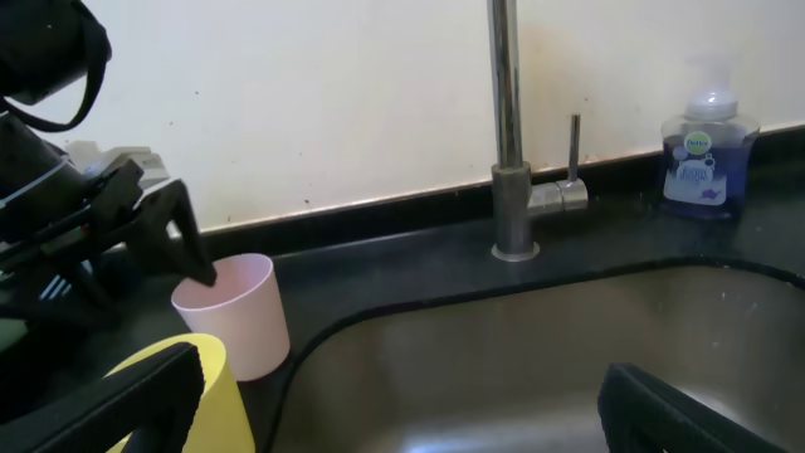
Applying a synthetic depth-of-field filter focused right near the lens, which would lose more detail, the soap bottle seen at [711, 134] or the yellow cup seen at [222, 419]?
the soap bottle
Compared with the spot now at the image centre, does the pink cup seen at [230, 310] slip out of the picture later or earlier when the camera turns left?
later
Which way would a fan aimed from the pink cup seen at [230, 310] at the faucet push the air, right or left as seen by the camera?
right
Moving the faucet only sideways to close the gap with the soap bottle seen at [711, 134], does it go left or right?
right
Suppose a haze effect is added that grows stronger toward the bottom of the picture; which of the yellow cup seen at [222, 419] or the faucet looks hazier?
the yellow cup
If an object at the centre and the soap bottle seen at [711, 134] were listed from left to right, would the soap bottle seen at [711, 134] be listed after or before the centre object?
after
